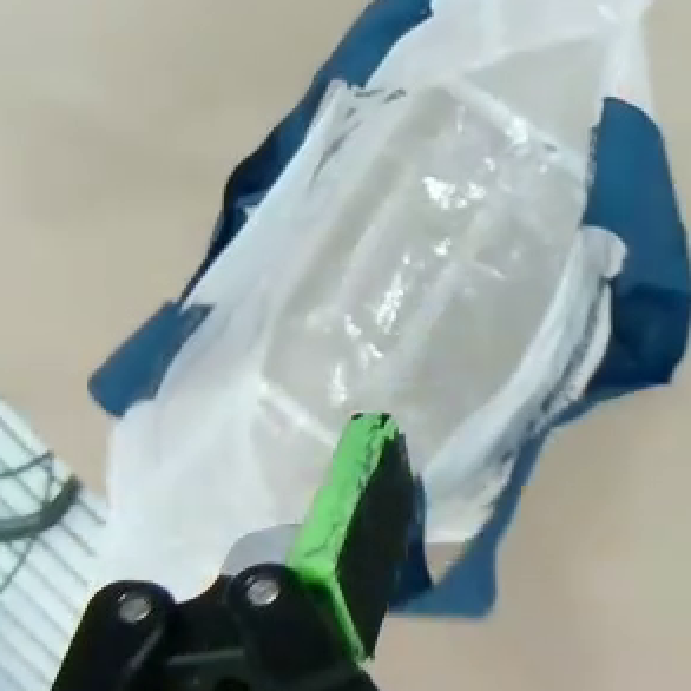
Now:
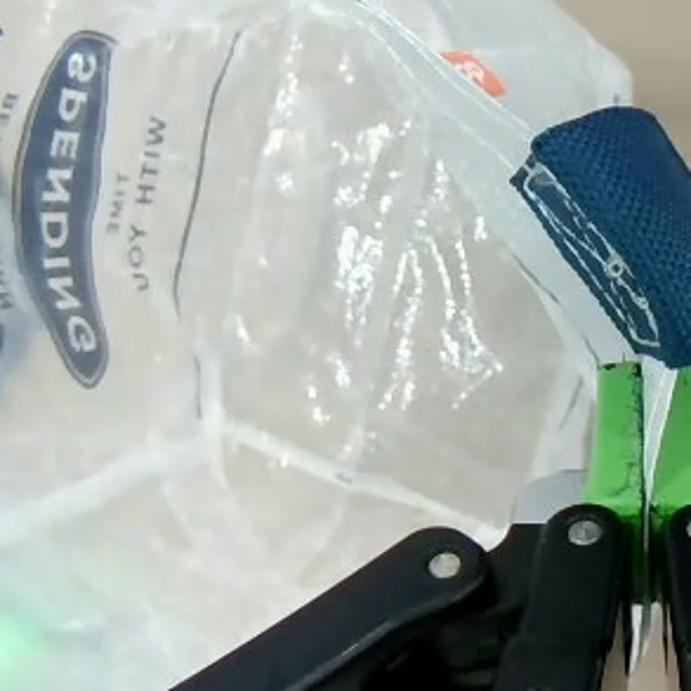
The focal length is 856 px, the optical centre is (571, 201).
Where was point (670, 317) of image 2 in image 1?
moved
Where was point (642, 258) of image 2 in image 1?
moved
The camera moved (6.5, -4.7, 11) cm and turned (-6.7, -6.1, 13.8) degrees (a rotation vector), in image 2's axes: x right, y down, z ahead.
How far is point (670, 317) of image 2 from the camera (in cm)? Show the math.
Match in image 1: it moved, so can't triangulate
Depth ≈ 12.9 cm
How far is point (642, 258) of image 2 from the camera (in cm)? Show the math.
Match in image 1: it moved, so can't triangulate
Depth ≈ 13.0 cm
